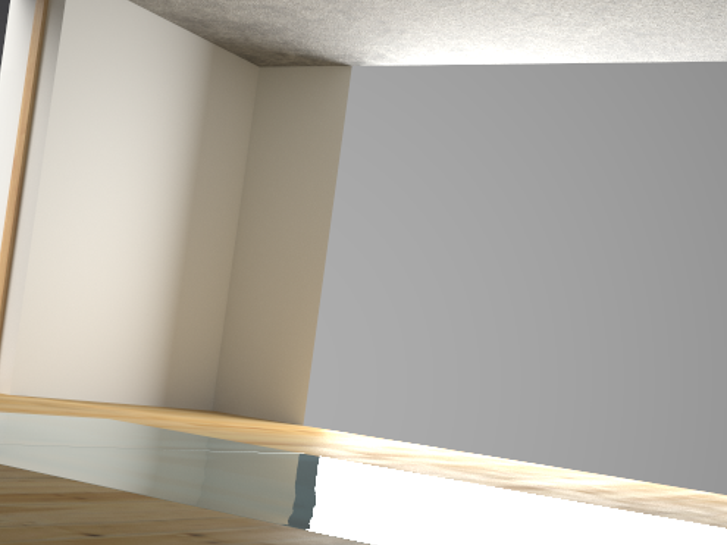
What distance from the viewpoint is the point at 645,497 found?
6160mm

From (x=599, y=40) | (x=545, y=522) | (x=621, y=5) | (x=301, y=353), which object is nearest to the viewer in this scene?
(x=545, y=522)

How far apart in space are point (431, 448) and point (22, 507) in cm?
554

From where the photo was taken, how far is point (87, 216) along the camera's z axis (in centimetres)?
768

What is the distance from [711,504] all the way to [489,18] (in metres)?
2.90

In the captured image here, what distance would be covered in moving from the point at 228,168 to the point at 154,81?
1.02 m

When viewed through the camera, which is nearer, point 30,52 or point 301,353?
point 30,52

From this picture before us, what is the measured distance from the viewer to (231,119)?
8979 mm

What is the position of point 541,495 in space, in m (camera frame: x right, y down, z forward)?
(0.70, 0.88, 5.24)

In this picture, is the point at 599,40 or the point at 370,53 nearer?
the point at 599,40

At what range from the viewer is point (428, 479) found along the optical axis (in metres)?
5.21

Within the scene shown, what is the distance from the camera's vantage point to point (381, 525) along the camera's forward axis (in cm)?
328

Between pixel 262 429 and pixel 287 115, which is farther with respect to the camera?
pixel 287 115

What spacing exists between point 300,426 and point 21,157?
2.55 m

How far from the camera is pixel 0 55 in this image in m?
7.14

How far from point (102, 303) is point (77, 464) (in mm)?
4276

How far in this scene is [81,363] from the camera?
7730 mm

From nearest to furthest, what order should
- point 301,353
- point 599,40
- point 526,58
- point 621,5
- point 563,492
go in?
point 563,492
point 621,5
point 599,40
point 526,58
point 301,353

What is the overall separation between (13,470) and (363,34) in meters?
5.27

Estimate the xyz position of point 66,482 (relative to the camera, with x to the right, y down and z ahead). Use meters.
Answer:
(-0.74, 0.53, 3.18)

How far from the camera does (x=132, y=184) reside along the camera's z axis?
8.05 metres

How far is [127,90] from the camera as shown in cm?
793

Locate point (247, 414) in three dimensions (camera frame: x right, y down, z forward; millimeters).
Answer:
(-797, 981, 8911)
